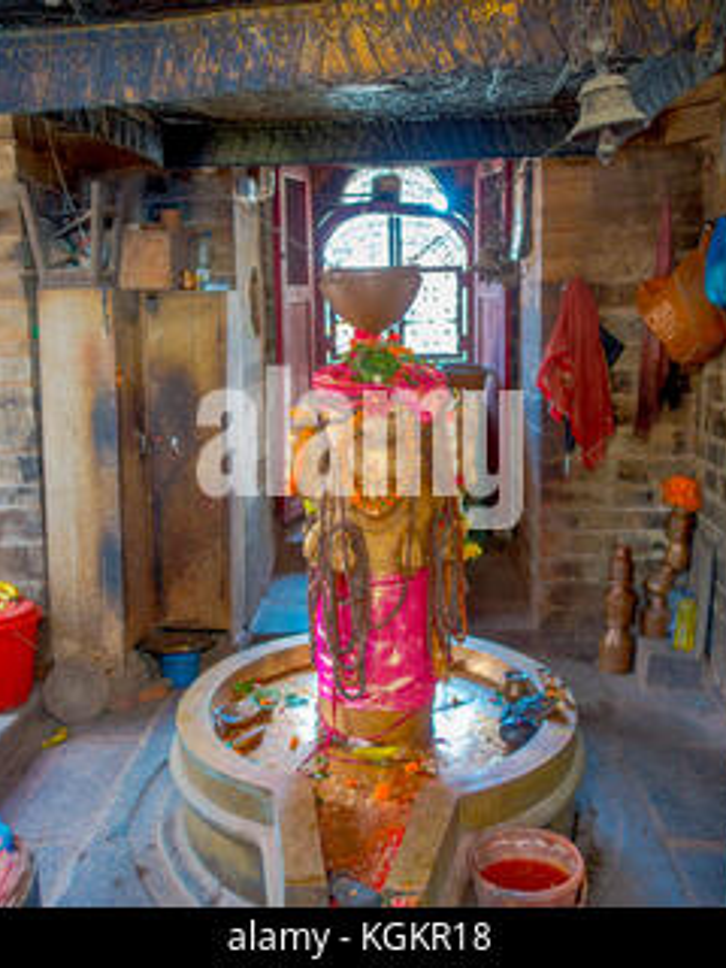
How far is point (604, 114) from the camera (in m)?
2.77
